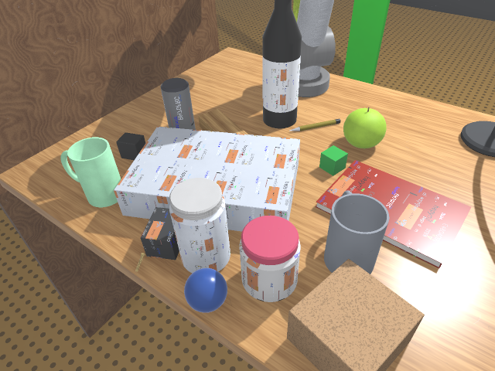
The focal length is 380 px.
**Question:** need distance the box at (218, 158) to the jar at (269, 258)
No need to be exact.
**Answer:** ~26 cm

**Question:** Which is further off, the jar at (269, 258) or the box at (218, 158)?
**Answer:** the box

**Question:** Estimate how far from the lens the ball at (206, 290) is. No need to be exact.
**Answer:** ~47 cm

**Question:** The spot at pixel (429, 49) — depth? No need to be exact.
**Answer:** ~281 cm

**Question:** How much distance lies between the spot at pixel (404, 216) and the ball at (206, 290), point to point? No need to be exact.
**Answer:** ~34 cm

